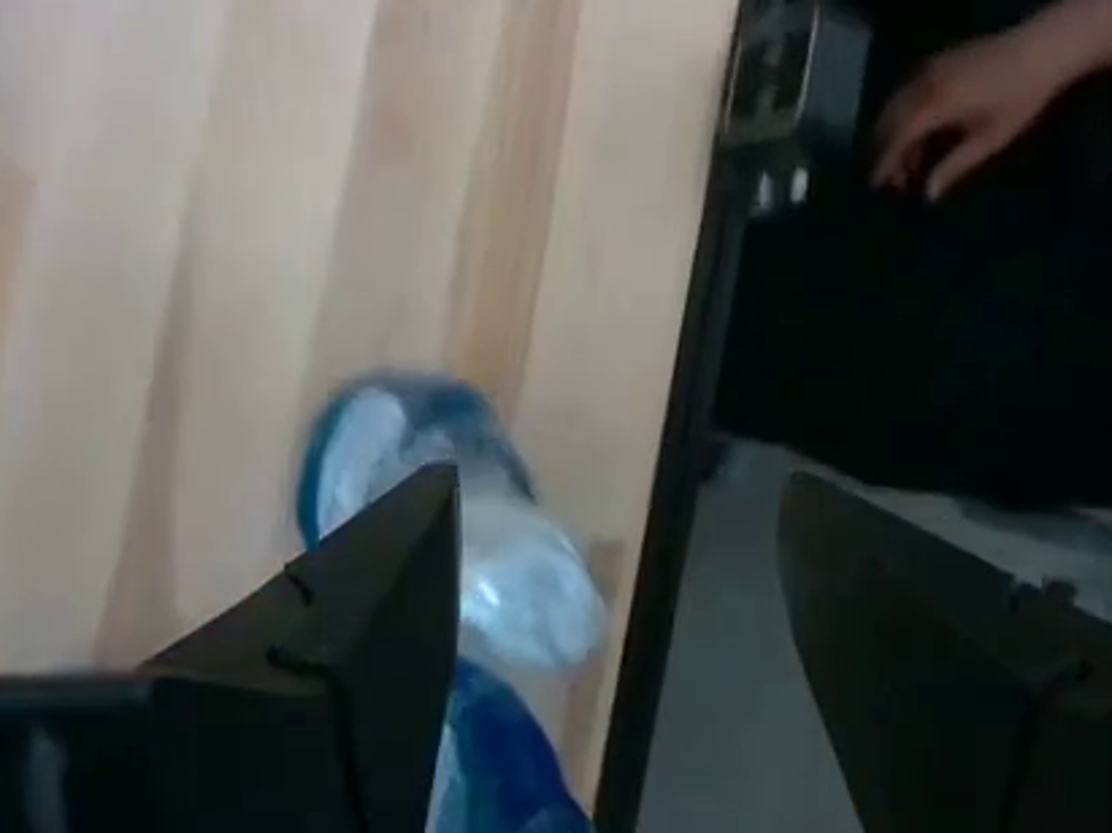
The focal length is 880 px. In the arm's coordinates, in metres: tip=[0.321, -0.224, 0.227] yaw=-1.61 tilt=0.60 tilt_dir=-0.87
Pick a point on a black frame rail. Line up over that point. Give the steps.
Black frame rail: at (693, 401)
Going straight down, the gripper lands at: (296, 429)
Offset right in the picture: about 0.168 m
Offset up in the picture: about 0.009 m
Picture right, in the arm's axes = (cos(yaw), sin(yaw)) = (cos(-1.61), sin(-1.61)) = (-0.039, -0.999)
Picture up, in the arm's axes = (-sin(yaw), cos(yaw)) = (0.999, -0.039)
Move = offset right * picture right + offset up * picture up = 0.168 * (-0.039, -0.999) + 0.009 * (0.999, -0.039) = (0.002, -0.168) m
Goal = tip + move = (0.321, -0.224) + (0.002, -0.168) = (0.323, -0.392) m
Length of the move = sqrt(0.002^2 + (-0.168)^2) = 0.168 m
Lined up before moving (within 0.02 m)? 0.168 >= 0.02, so no
